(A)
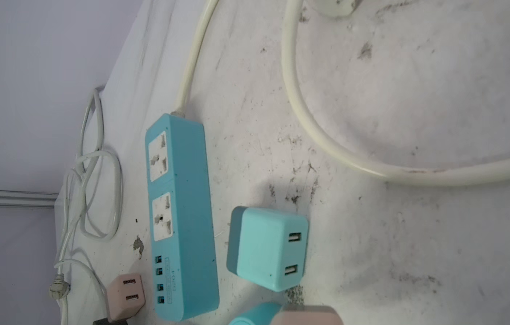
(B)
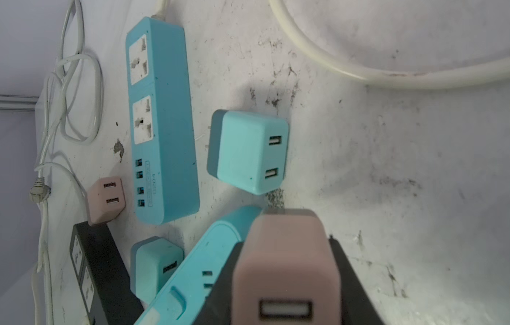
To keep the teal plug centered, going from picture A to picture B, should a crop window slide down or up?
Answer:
up
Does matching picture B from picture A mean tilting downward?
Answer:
yes
